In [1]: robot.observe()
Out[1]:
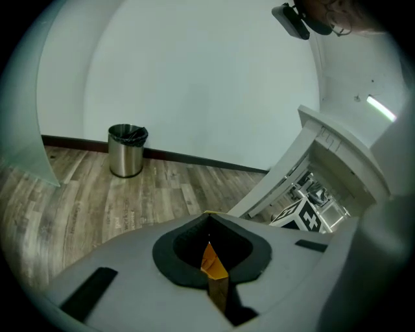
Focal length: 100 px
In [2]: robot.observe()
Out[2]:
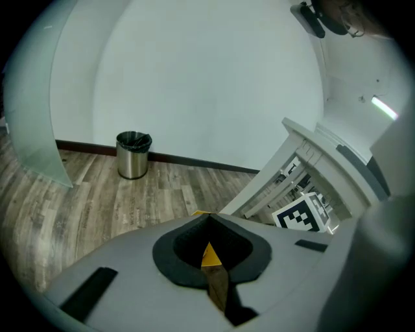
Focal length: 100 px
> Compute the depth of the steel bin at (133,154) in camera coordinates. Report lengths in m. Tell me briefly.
Maybe 0.531 metres.
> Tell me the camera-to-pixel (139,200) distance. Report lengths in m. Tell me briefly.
It's about 0.549 metres away.
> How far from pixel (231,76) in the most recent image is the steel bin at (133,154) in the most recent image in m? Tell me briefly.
Best guess: 0.971 metres.
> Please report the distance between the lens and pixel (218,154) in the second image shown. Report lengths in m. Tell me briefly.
Depth: 1.184 metres.
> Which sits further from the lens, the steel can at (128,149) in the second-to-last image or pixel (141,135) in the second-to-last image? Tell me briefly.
Pixel (141,135) in the second-to-last image is more distant.
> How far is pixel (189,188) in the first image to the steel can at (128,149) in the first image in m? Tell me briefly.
0.511 metres or so.
